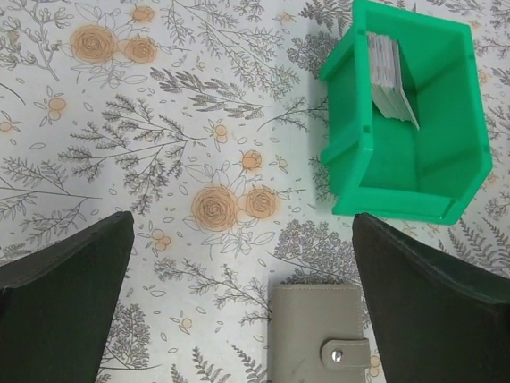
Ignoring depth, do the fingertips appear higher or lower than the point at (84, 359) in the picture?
higher
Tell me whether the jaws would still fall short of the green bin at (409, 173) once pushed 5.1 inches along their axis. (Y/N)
Y
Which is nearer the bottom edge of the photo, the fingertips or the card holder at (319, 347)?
the card holder at (319, 347)
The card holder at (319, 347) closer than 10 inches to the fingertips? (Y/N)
Y
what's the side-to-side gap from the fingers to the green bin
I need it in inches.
right 6.4
